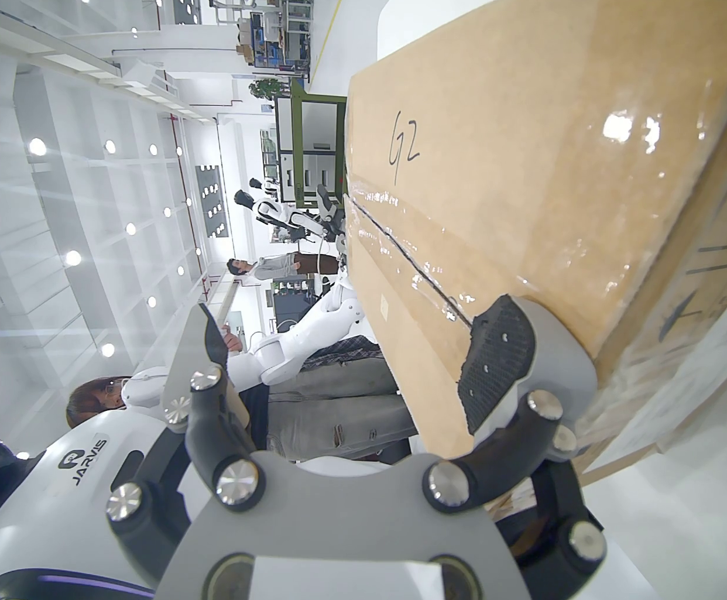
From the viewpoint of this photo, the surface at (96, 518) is 320 millimeters away.
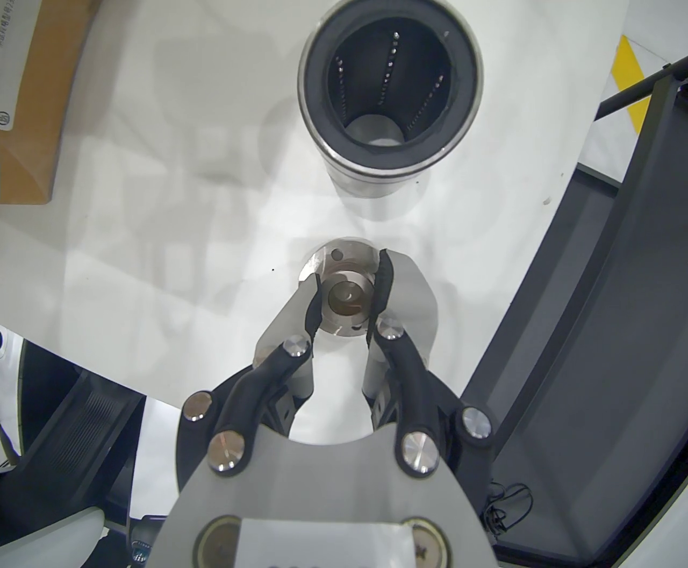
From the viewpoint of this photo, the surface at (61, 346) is 182 millimeters away.
